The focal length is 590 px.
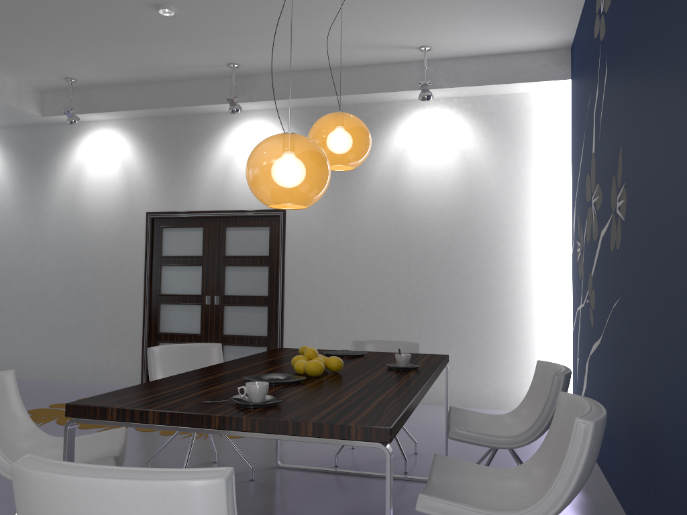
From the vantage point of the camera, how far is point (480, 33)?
211 inches

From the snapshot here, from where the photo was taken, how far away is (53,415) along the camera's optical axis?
5.37 metres

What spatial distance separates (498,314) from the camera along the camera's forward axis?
19.7 ft

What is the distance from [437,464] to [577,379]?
3.31 m

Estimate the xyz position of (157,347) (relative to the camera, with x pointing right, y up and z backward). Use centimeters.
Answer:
(-118, -57, -379)

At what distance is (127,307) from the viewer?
23.2ft

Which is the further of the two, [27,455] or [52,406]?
[52,406]

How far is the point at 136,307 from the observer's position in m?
7.05

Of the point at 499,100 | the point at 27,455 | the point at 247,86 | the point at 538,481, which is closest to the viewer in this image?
the point at 27,455

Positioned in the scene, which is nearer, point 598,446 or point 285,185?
point 598,446

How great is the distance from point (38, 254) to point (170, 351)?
4530 millimetres

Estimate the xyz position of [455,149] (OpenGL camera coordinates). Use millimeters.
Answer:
(1163, 1128, -6194)

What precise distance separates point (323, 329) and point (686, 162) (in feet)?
15.3

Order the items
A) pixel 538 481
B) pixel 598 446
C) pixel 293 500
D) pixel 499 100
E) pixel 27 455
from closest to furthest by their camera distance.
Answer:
pixel 27 455 < pixel 598 446 < pixel 538 481 < pixel 293 500 < pixel 499 100

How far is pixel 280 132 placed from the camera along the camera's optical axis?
22.0 ft

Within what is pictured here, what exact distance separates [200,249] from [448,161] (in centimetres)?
298

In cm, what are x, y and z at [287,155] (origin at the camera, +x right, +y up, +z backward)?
(-22, 40, -234)

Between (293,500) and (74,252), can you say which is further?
(74,252)

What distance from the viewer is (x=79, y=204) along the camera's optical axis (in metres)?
7.32

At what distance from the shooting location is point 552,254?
5893 millimetres

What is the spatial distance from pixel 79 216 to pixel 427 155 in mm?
4297

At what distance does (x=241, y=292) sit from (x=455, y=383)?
2.56 m

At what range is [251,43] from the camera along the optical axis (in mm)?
5651
